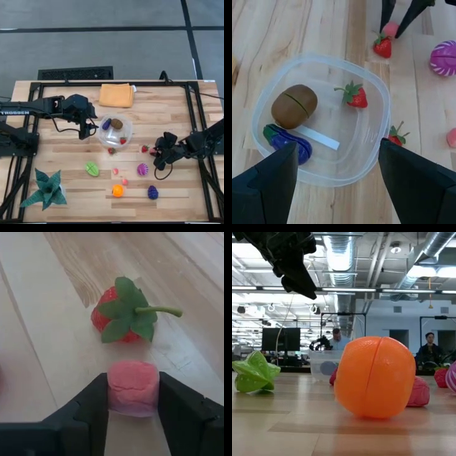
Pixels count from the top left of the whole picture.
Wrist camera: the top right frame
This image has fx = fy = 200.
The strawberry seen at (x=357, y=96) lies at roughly thirty centimetres from the camera.
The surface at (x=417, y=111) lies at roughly thirty-four centimetres from the camera.
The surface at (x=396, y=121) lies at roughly thirty-two centimetres from the camera.
